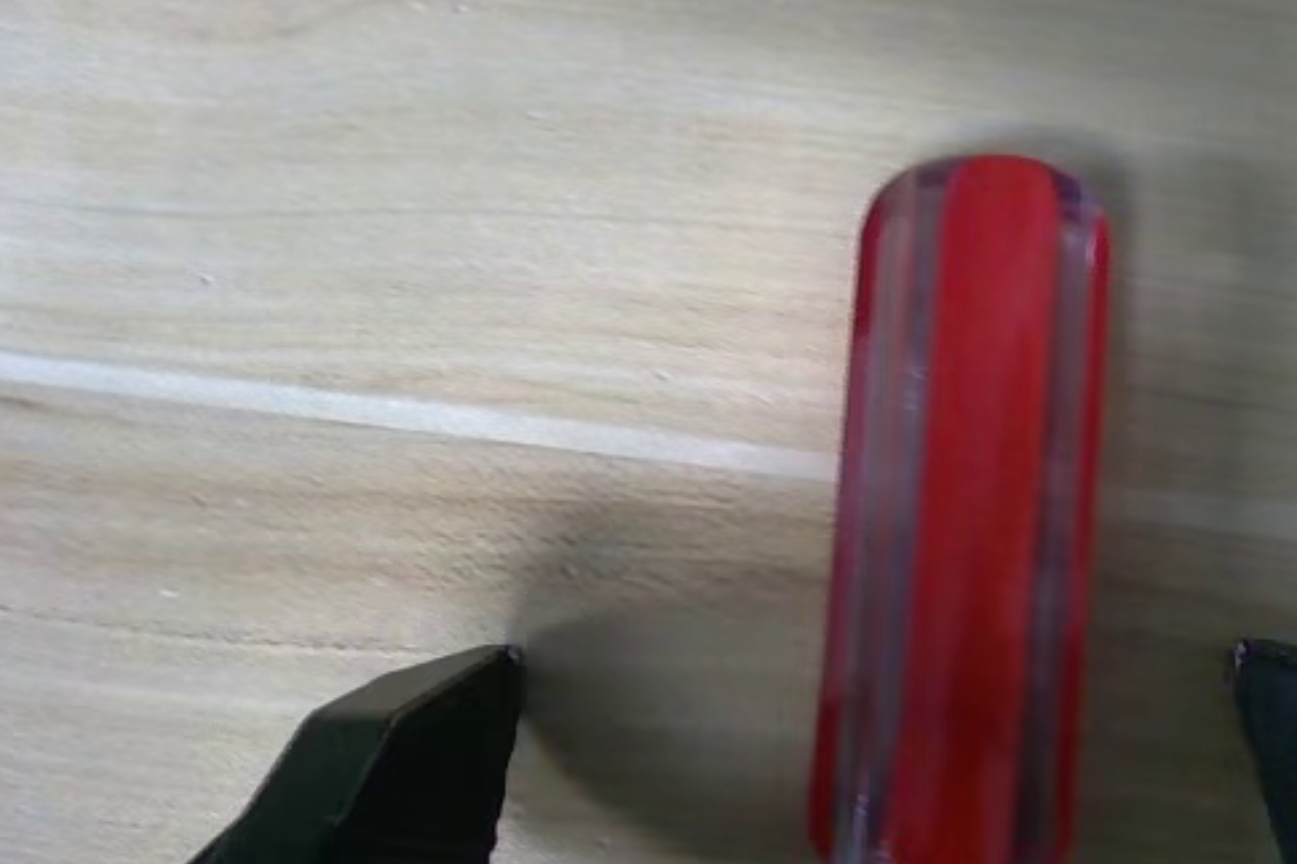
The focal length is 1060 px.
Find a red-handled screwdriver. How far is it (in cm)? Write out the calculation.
Position in the image: (958, 662)
Edges: (821, 677), (1082, 700)
Size in the image = √((1082 - 821)² + (700 - 677)²) = 262 px
Actual size ≈ 2.2 cm
Distance from the camera = focal length × actual size / size in the image = 1060 × 2.2 / 262 = 8.9 cm
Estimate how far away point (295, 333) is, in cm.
10.8
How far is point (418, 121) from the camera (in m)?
0.109
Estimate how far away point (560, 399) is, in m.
0.107
